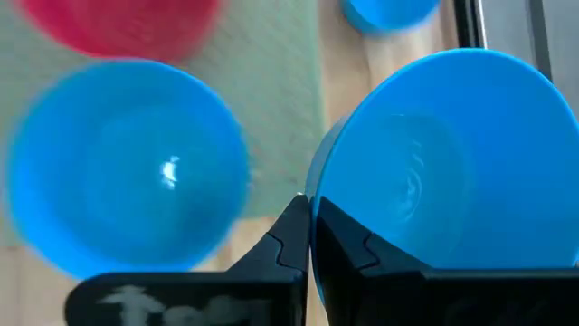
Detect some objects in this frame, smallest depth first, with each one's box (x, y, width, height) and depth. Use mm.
1. blue cup: [306, 49, 273, 220]; 156 mm
2. blue cup: [8, 60, 241, 219]; 187 mm
3. red plastic bowl: [17, 0, 205, 62]; 202 mm
4. green mat: [0, 0, 324, 217]; 350 mm
5. black metal stove: [454, 0, 125, 115]; 1426 mm

